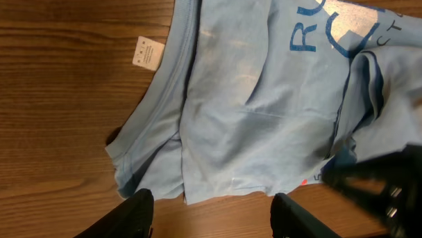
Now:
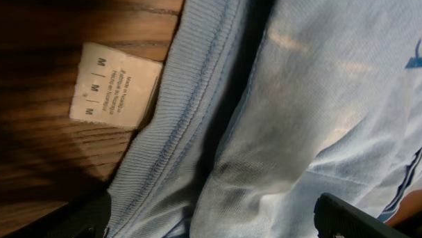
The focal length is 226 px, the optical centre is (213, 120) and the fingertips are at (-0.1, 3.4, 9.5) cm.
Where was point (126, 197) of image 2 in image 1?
[150, 106]
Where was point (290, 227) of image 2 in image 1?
[239, 143]
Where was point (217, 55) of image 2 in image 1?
[185, 41]
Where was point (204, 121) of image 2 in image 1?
[183, 70]
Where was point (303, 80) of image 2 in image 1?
[216, 48]
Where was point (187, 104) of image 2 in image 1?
[175, 61]
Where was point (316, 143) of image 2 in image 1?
[227, 77]
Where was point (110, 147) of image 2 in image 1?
[145, 79]
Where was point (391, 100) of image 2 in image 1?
[286, 66]
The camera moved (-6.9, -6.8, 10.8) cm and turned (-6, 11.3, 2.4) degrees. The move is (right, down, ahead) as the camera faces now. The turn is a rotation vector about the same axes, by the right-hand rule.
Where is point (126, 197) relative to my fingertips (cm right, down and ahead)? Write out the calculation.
Match in image 1: (150, 106)
Lens distortion: small
With the camera's turn undone = (150, 106) rotated by (6, -11.3, -2.4) degrees = (96, 84)
Disparity in y = 84 - 197 = -113 px
Pixels from centre = 84 - 120 = -36 px
Depth = (focal length × move down - pixels from centre × move ahead) / disparity = (226 × (-6.8) - (-36) × 10.8) / (-113) = (-1536.8 - (-388.8)) / (-113) = -1148 / (-113) = 10.2 cm
Right of the camera = (x - centre x) × depth / focal length = (126 - 213) × 10.2 / 226 = -3.9 cm
Down from the camera = (y - centre y) × depth / focal length = (197 - 120) × 10.2 / 226 = 3.5 cm
Offset = (right, down, depth) - fingertips = (-3.9, 3.5, 10.2) - (-0.1, 3.4, 9.5) = (-3.8, 0.1, 0.7) cm
Between the fingers? maybe
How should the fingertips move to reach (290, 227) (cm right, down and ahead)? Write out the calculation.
Match in image 1: (239, 143)
Lens distortion: small
With the camera's turn undone = (239, 143) rotated by (6, -11.3, -2.4) degrees = (195, 119)
Disparity in y = 119 - 227 = -108 px
Pixels from centre = 119 - 120 = -1 px
Depth = (focal length × move down - pixels from centre × move ahead) / disparity = (226 × (-6.8) - (-1) × 10.8) / (-108) = (-1536.8 - (-10.8)) / (-108) = -1526 / (-108) = 14.1 cm
Right of the camera = (x - centre x) × depth / focal length = (290 - 213) × 14.1 / 226 = 4.8 cm
Down from the camera = (y - centre y) × depth / focal length = (227 - 120) × 14.1 / 226 = 6.7 cm
Offset = (right, down, depth) - fingertips = (4.8, 6.7, 14.1) - (-0.1, 3.4, 9.5) = (4.9, 3.3, 4.6) cm
Between the fingers? no
